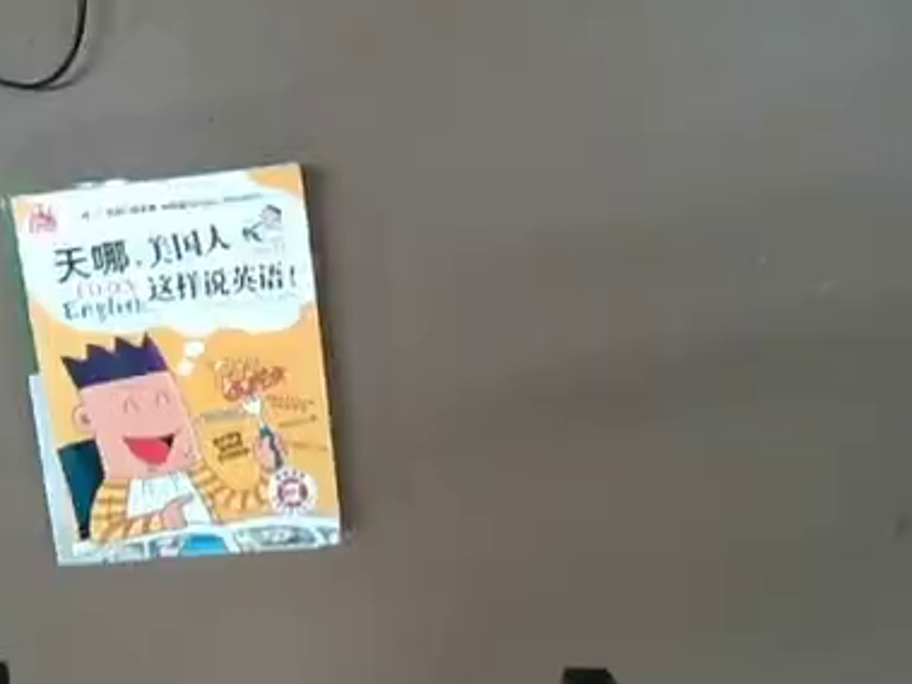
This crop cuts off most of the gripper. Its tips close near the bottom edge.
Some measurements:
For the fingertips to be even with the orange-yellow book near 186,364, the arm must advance 0.421 m.
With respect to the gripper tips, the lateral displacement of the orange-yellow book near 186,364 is 0.094 m to the left.
